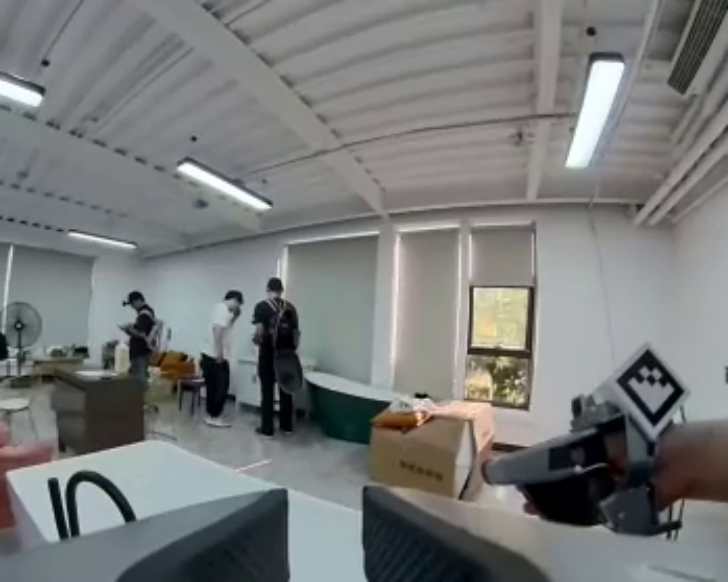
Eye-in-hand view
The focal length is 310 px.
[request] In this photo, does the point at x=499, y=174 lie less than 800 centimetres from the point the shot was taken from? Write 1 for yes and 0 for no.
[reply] 1
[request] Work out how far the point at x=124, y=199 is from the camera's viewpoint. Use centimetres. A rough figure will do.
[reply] 373 centimetres
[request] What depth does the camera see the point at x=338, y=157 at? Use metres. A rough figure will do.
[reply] 2.94 metres
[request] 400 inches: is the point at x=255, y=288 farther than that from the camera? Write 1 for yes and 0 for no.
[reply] 0
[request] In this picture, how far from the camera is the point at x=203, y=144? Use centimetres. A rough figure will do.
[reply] 278 centimetres
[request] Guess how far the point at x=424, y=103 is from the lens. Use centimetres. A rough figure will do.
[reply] 237 centimetres
